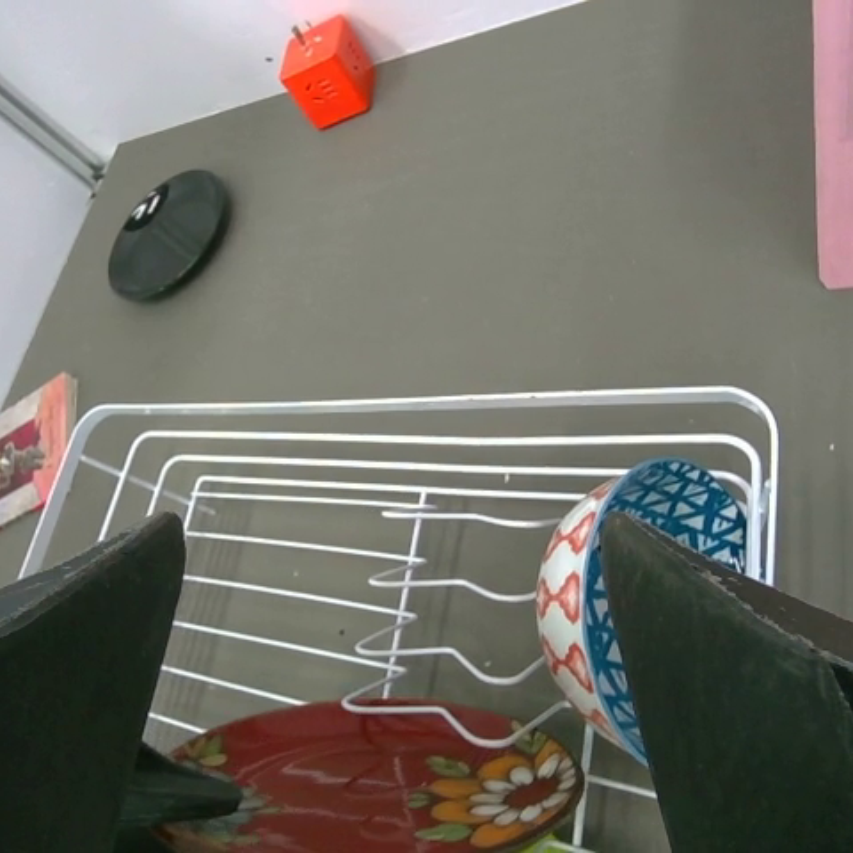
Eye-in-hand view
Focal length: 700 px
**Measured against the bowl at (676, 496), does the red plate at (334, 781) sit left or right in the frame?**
Left.

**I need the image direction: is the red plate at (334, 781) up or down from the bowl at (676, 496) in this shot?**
Down.

